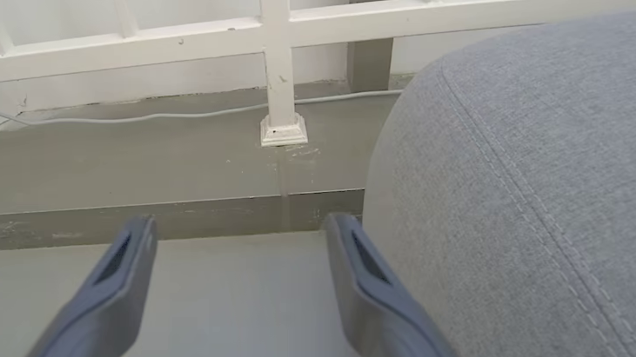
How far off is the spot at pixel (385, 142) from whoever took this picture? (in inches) 13.9 inches from the camera.
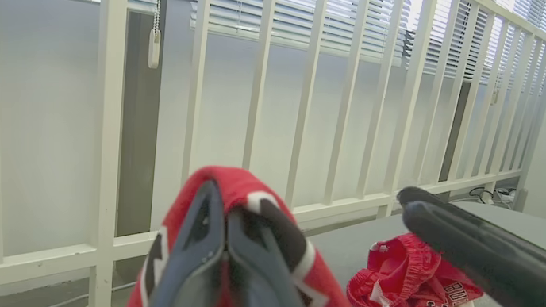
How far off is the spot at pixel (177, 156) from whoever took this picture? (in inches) 42.5 inches from the camera.
